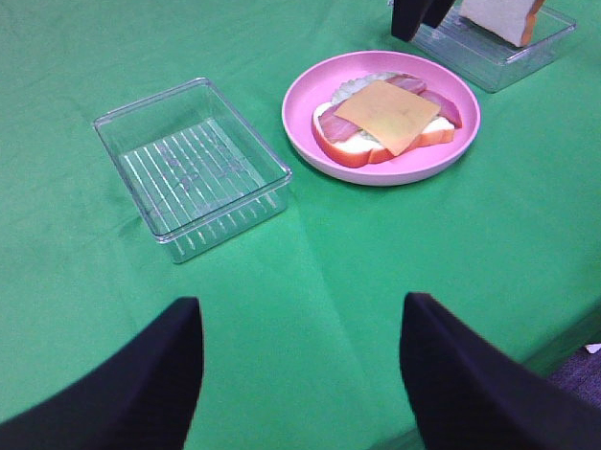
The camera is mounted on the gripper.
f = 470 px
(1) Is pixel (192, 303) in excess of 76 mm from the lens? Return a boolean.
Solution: True
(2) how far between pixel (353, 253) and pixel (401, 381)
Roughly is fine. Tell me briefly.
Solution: Looks like 118 mm.
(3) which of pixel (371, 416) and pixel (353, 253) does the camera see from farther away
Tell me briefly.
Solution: Pixel (353, 253) is further away.
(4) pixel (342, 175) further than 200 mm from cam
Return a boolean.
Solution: True
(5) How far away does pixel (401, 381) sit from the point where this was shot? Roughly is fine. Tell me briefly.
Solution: The depth is 360 mm.
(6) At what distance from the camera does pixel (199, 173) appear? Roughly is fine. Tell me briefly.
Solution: Somewhere near 502 mm.
